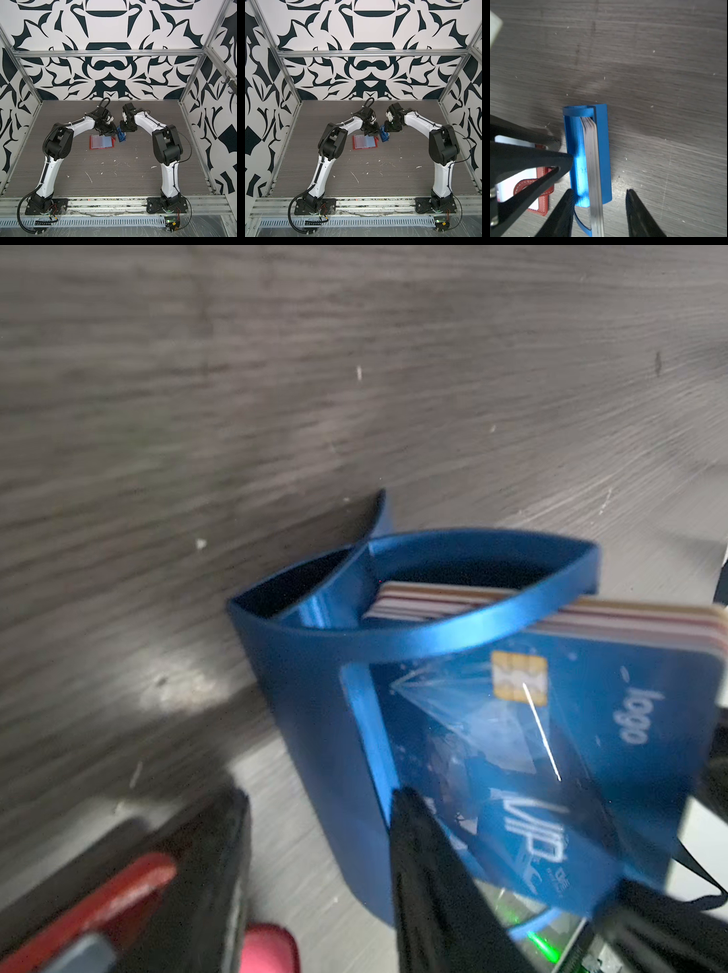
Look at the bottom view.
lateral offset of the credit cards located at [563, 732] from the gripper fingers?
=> 4.6 cm to the right, approximately.
